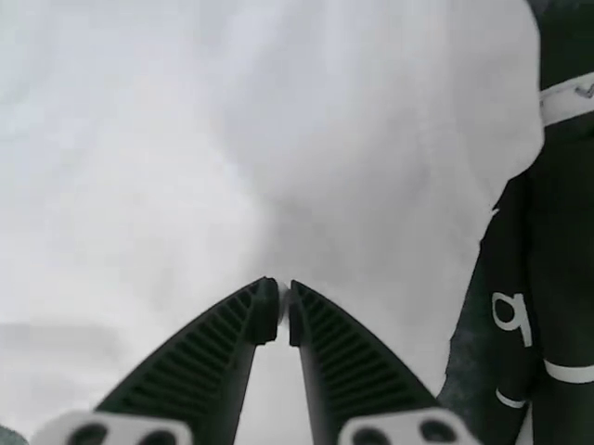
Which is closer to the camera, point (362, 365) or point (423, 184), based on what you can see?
point (362, 365)

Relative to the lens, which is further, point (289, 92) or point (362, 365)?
point (289, 92)

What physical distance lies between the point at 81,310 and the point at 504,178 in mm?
147

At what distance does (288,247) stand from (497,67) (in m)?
0.086

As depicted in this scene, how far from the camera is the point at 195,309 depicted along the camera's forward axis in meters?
0.146

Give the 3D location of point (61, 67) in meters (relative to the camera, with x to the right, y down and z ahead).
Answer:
(-0.072, -0.047, 0.131)

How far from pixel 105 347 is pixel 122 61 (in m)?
0.096

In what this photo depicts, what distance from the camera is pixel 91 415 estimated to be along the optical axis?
0.252 ft

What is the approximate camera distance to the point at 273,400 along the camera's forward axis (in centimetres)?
15.4

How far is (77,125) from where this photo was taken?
135 millimetres

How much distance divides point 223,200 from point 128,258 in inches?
1.49

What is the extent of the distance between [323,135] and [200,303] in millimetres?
71

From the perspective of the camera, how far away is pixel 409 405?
8.8cm

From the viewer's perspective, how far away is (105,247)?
14.2 cm

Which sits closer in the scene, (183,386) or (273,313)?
(183,386)

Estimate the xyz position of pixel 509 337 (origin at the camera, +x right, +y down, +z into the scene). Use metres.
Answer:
(0.071, 0.039, 0.140)

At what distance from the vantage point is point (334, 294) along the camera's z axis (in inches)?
5.71

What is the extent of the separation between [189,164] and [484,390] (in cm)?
13.0

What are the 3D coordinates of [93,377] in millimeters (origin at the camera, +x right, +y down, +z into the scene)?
(-71, 57, 150)

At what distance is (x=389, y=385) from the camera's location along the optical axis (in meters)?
0.092

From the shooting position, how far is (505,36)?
127 mm
